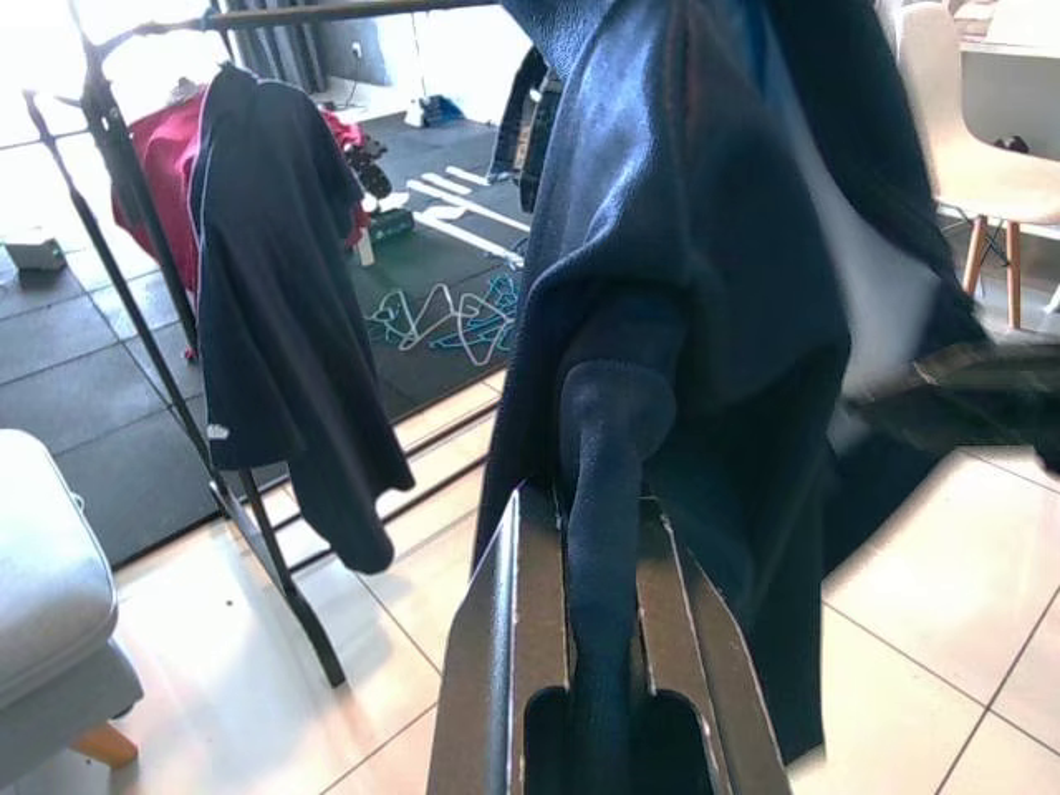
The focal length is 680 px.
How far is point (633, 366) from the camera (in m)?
0.088
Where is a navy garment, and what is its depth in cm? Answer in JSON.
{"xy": [289, 368], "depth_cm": 81.8}
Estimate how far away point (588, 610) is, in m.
0.070
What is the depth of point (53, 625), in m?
0.718
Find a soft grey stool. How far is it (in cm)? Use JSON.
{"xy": [68, 678], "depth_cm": 74.2}
